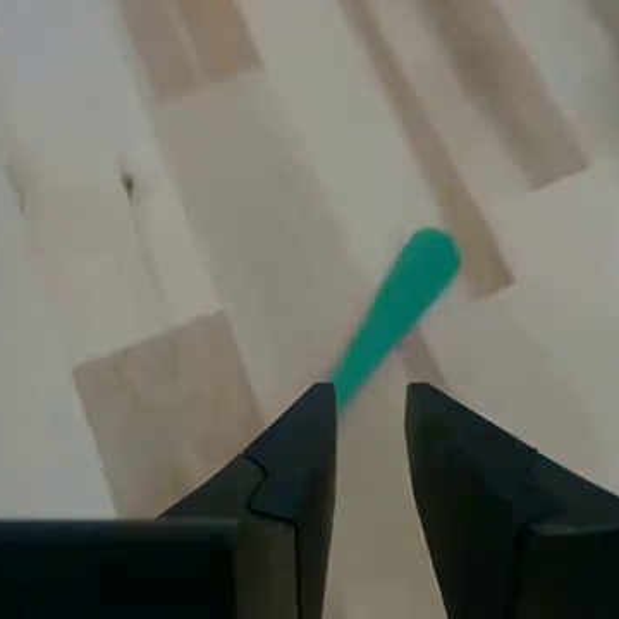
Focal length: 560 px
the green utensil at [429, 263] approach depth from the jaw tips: 0.070m
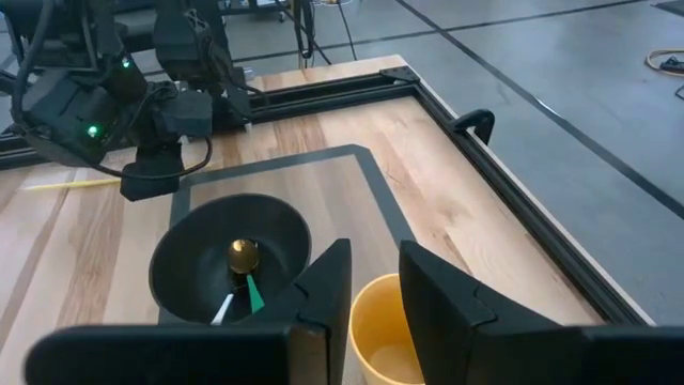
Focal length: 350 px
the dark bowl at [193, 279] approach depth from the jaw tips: 0.205m
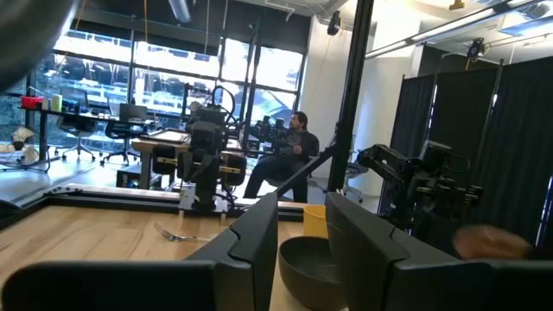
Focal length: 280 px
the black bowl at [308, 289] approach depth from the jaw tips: 0.213m
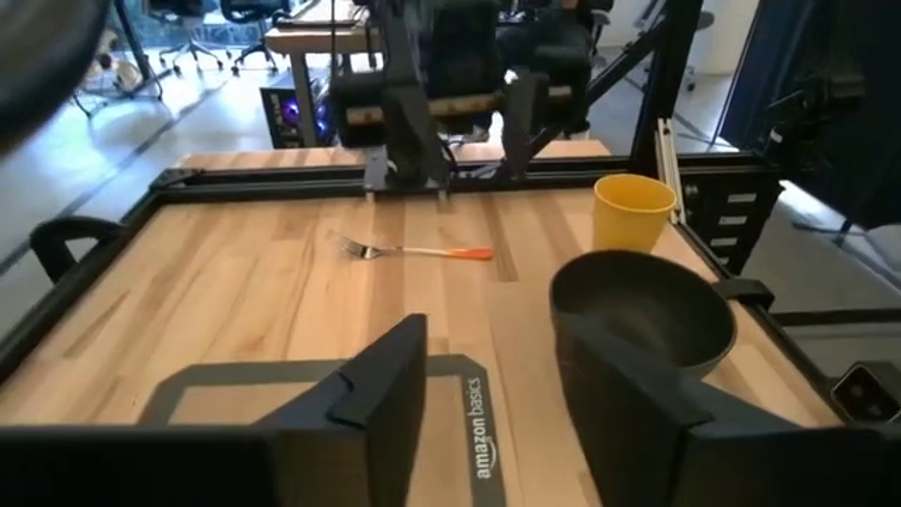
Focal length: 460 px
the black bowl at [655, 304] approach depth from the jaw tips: 0.299m
